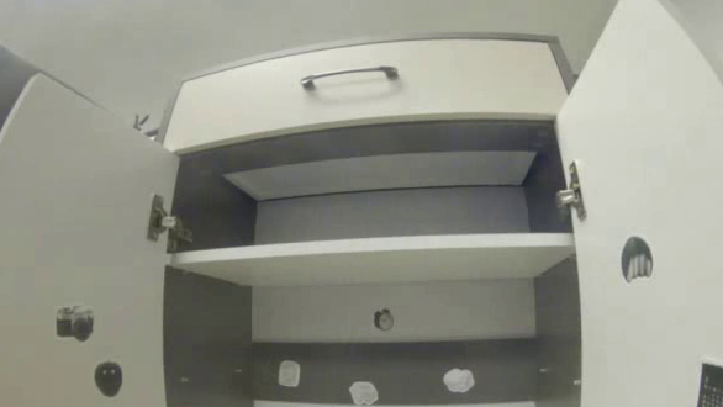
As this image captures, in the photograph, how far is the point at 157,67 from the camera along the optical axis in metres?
1.204

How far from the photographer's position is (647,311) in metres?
0.211

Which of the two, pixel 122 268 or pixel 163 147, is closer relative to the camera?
pixel 122 268

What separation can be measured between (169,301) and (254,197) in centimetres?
30.1

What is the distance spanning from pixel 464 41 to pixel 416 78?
3.97 inches

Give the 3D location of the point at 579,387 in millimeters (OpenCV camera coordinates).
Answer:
(236, 211, 333)

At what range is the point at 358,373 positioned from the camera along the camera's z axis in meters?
0.583

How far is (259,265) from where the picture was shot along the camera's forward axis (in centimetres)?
45.8

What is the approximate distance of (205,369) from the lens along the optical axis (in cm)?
47.6

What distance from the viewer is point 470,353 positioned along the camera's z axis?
0.556 m

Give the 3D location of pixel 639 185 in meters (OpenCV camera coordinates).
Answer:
(0.190, -0.028, 0.230)

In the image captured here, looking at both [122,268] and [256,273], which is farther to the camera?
[256,273]

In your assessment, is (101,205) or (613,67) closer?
(613,67)

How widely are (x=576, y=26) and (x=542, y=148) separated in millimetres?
879

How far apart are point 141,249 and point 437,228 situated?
439mm

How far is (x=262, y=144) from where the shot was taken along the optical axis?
454mm

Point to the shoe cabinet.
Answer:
(390, 259)

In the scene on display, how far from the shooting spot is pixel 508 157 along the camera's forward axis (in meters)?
0.507

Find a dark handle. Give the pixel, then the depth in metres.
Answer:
(351, 73), 0.440 metres
